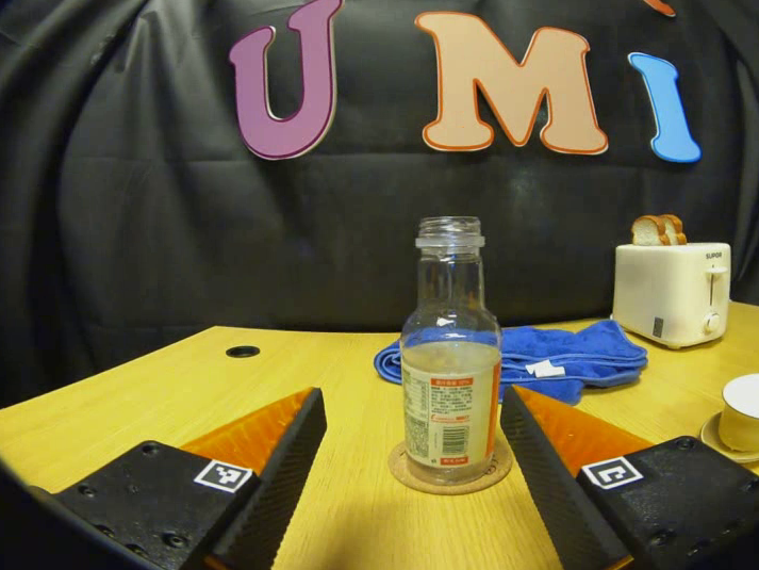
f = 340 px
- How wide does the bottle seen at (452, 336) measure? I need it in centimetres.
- 5.6 cm.
